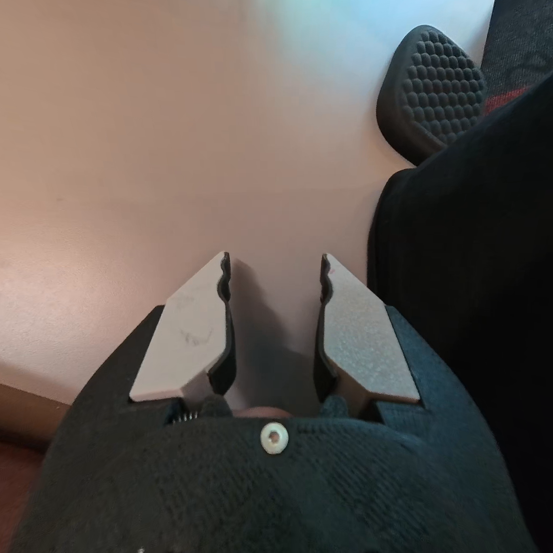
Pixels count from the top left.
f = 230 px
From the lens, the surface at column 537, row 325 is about 11.2 centimetres away.
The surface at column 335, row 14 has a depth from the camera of 25.2 centimetres.
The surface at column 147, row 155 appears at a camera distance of 16.4 centimetres.
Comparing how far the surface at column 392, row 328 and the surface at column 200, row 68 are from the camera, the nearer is the surface at column 392, row 328.
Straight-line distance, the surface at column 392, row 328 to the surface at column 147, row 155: 18.7 centimetres.
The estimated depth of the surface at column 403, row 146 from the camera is 23.9 centimetres.
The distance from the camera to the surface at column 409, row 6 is 29.8 centimetres.
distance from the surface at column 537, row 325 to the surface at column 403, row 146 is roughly 20.2 centimetres
